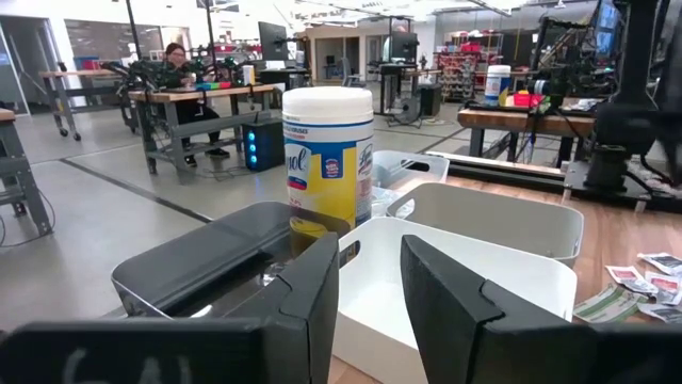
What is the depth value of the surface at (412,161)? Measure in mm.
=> Roughly 657 millimetres.
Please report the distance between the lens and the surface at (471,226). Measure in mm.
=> 479 millimetres or so.
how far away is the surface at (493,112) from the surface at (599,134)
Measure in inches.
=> Approximately 49.4 inches.
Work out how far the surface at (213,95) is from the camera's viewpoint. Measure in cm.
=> 311.4 centimetres, roughly.
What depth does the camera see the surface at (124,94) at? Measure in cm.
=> Approximately 354.7 centimetres.
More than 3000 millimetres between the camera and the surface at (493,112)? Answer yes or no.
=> no
